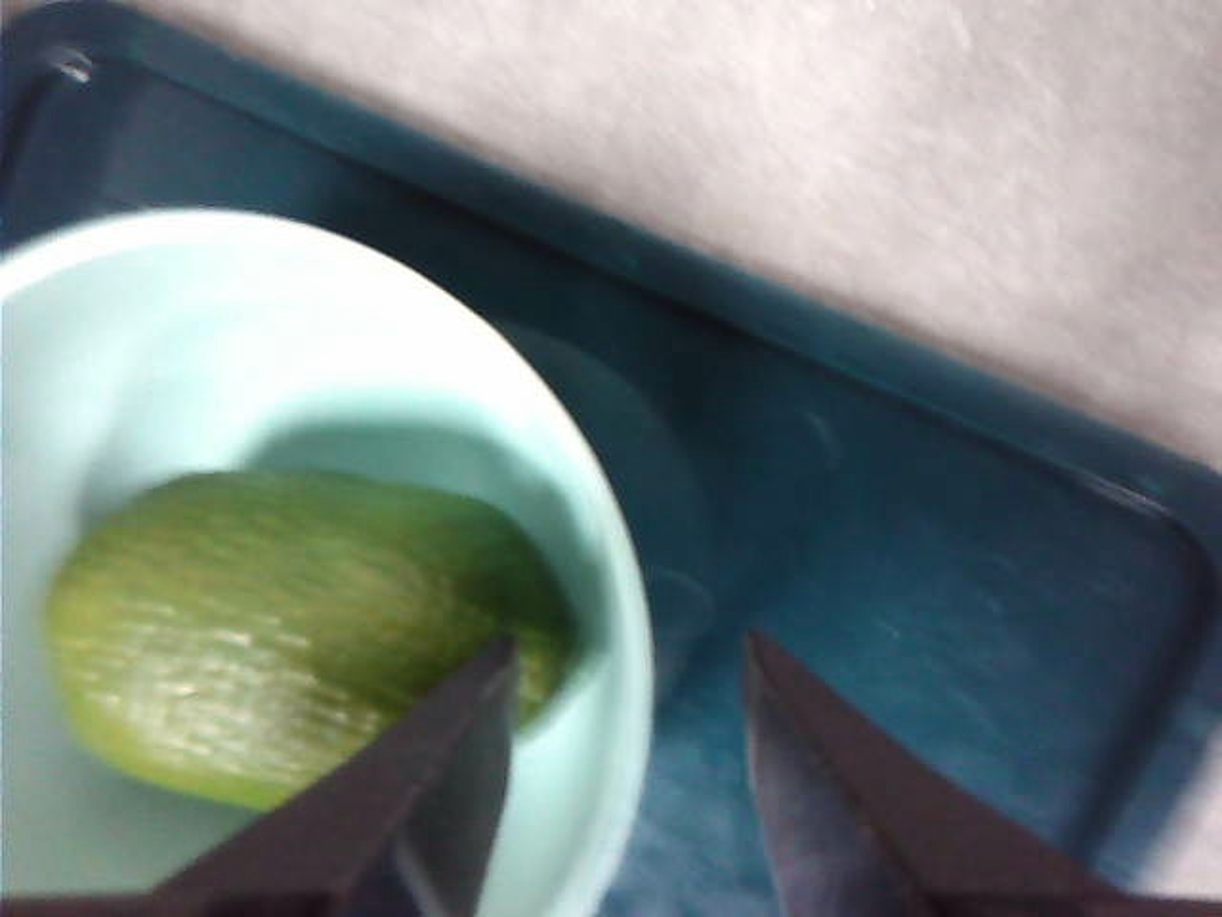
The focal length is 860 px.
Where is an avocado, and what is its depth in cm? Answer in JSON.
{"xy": [270, 642], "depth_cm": 11.4}
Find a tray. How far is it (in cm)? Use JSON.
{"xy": [917, 554], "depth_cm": 15.6}
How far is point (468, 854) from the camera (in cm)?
9.8
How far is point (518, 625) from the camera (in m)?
0.13
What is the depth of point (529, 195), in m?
0.16
